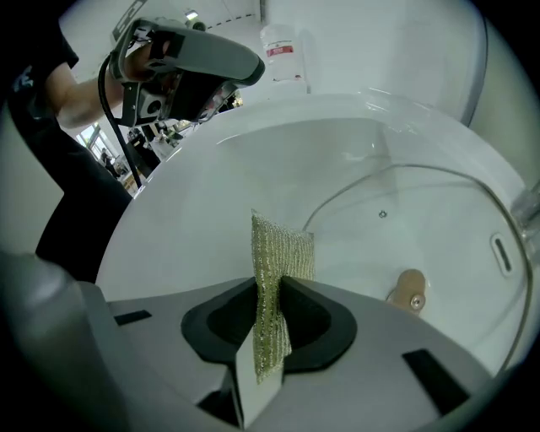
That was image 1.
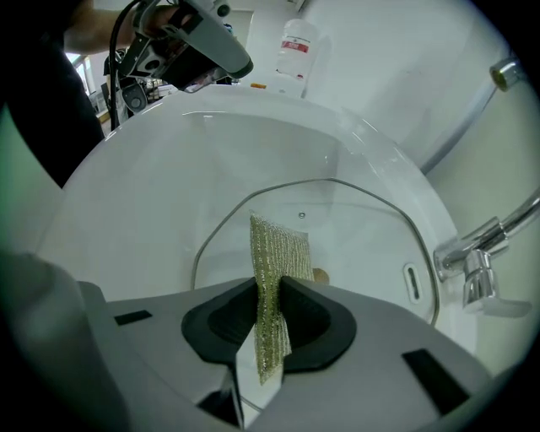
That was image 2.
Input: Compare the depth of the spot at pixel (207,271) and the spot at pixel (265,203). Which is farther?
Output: spot at pixel (265,203)
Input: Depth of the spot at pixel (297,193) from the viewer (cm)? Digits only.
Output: 27.8
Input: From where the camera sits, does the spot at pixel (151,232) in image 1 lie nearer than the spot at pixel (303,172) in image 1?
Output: yes
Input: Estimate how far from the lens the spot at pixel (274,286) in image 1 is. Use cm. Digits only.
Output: 9.9
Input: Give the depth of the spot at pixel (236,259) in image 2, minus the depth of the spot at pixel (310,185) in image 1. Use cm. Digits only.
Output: -4.1
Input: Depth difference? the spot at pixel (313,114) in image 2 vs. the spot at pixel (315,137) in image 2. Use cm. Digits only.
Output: 5.2
